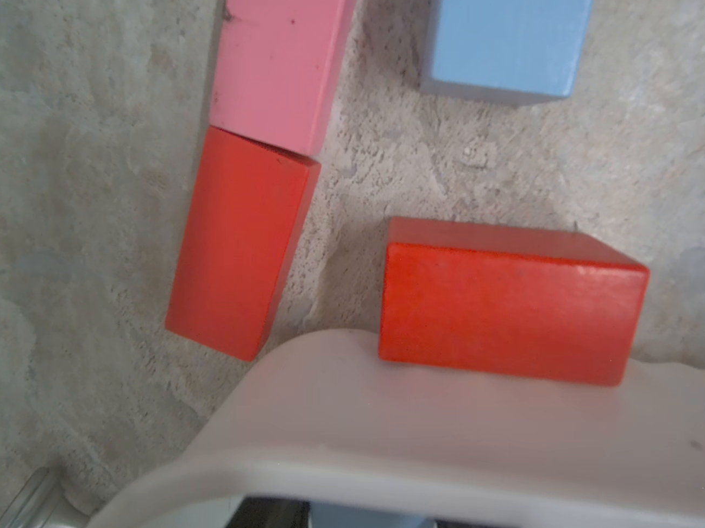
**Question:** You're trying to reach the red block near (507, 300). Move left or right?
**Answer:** right

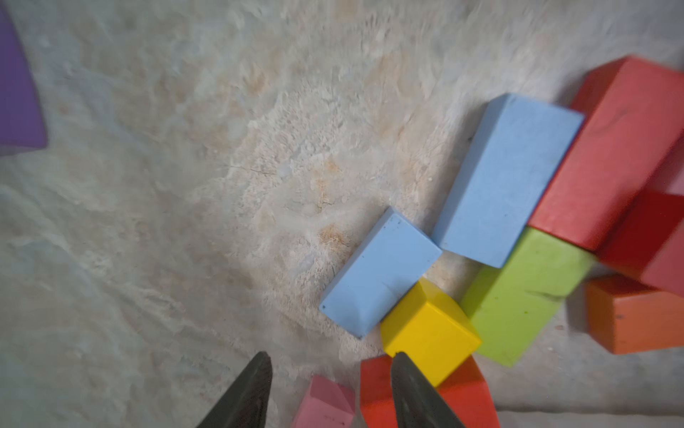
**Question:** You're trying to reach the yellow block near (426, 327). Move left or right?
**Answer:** right

